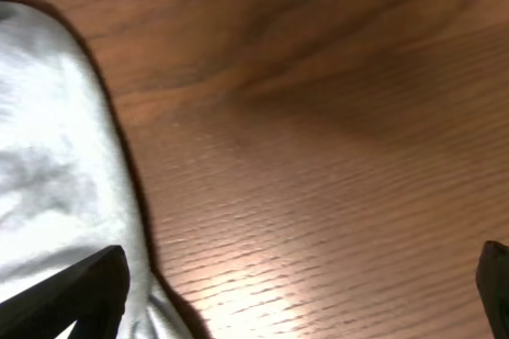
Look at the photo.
Euclidean distance to the cloth at [45, 205] from fingertips: 0.152 metres
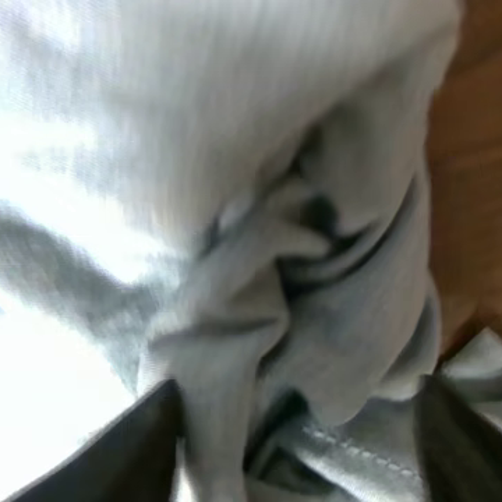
Euclidean distance to the cloth at [142, 193] from fingertips: 0.058 metres
